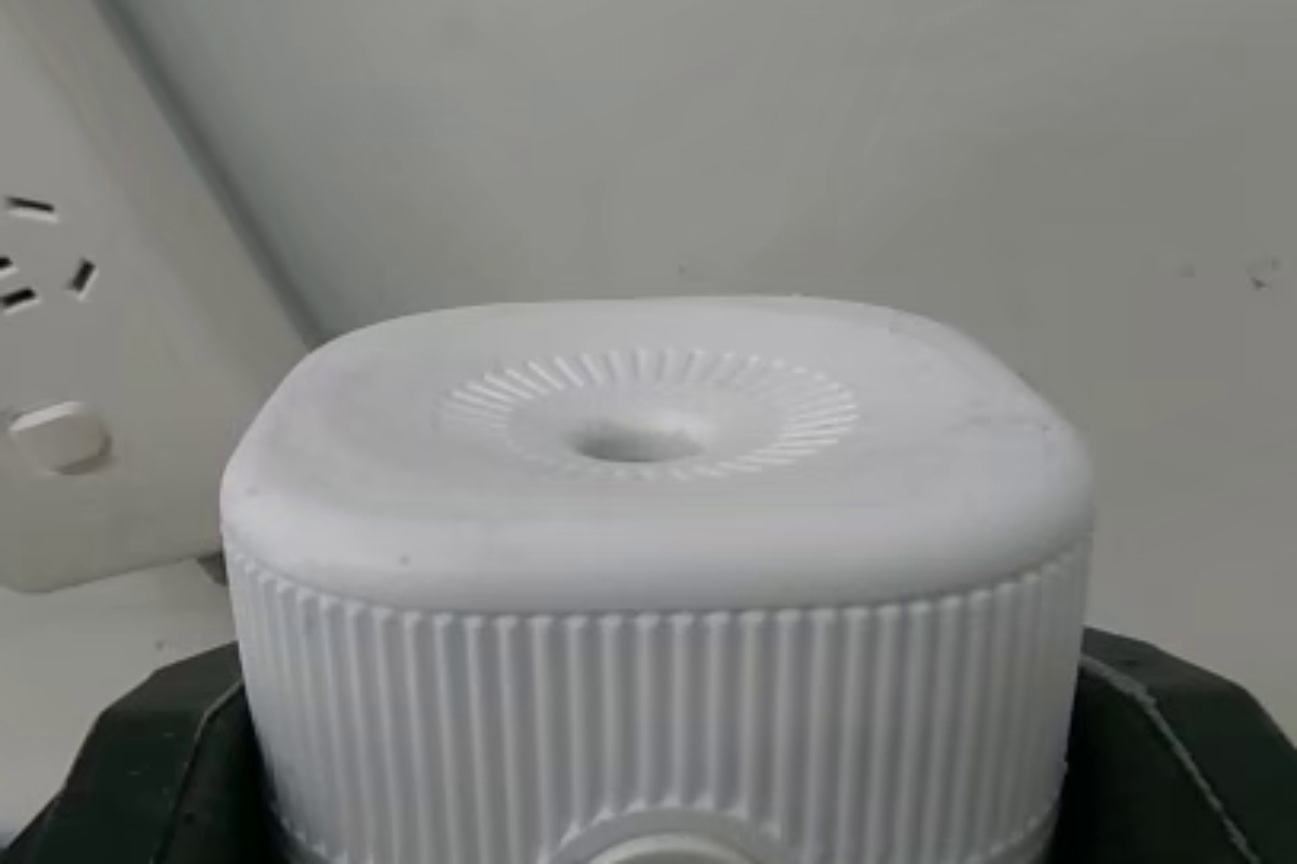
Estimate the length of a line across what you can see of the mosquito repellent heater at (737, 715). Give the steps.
Physical size ≈ 5.0 cm
Edges: (253, 715), (1069, 715)
Size in pixels = 1069 − 253 = 816 px
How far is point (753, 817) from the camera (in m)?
0.069
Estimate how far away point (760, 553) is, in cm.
6.6
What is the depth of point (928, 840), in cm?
7.2
